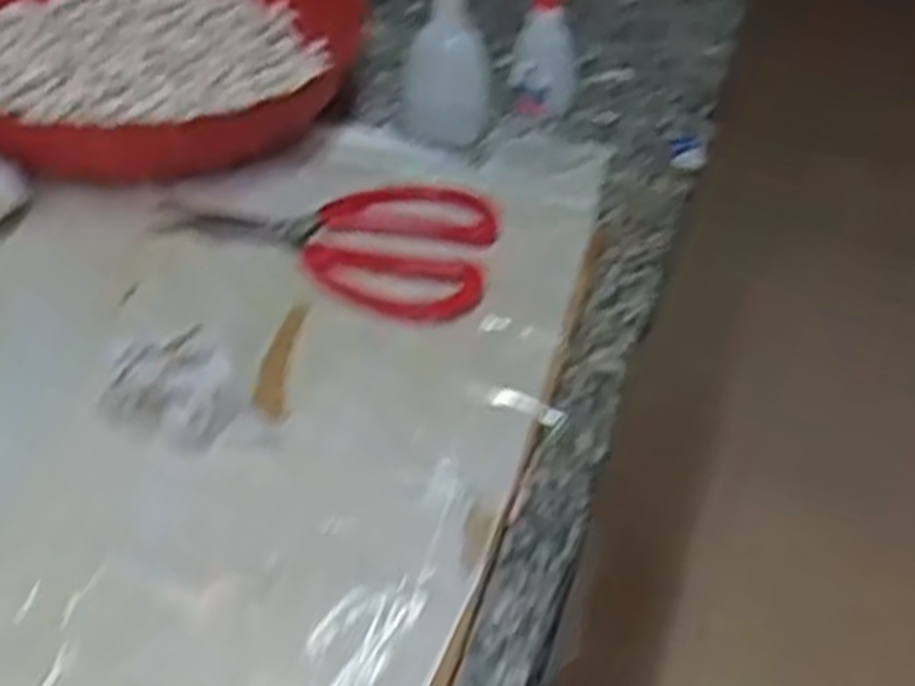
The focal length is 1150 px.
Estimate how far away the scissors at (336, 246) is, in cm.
55.9
